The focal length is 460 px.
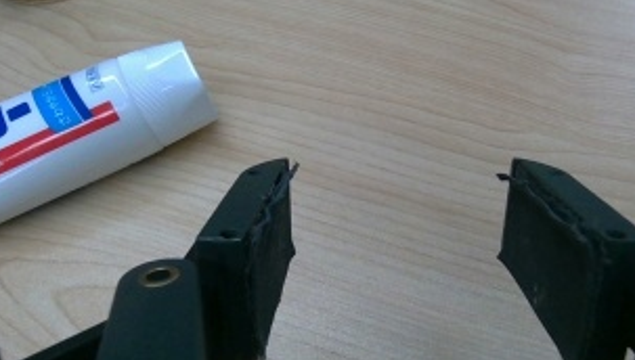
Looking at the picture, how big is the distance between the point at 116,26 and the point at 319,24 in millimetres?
111

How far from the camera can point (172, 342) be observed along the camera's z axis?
5.7 centimetres

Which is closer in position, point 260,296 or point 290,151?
point 260,296

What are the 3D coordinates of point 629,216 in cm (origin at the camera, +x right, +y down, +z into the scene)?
(11.9, 1.4, 16.3)

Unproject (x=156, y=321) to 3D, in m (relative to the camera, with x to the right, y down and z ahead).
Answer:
(-0.020, 0.018, 0.061)

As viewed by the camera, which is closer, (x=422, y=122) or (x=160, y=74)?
(x=160, y=74)

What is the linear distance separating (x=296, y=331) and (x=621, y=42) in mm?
215

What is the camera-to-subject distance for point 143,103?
0.562 feet

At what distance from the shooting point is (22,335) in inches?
6.23

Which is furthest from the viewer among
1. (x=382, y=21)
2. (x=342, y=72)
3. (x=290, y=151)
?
(x=382, y=21)

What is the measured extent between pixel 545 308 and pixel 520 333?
0.07 metres

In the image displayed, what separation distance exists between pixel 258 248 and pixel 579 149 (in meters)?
0.16

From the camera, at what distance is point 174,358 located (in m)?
0.06

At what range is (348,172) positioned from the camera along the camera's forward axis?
0.18 m

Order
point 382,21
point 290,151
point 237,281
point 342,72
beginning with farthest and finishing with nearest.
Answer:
point 382,21
point 342,72
point 290,151
point 237,281

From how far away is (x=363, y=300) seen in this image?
0.15 m

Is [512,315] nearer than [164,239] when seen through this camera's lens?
Yes

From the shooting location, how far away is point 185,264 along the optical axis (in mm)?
72

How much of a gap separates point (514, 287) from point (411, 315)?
0.122 feet

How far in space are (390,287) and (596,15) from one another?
0.20m

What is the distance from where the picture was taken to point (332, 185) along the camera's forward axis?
183mm

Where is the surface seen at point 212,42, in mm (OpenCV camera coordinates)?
(-54, -72, 241)

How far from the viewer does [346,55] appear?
228 millimetres
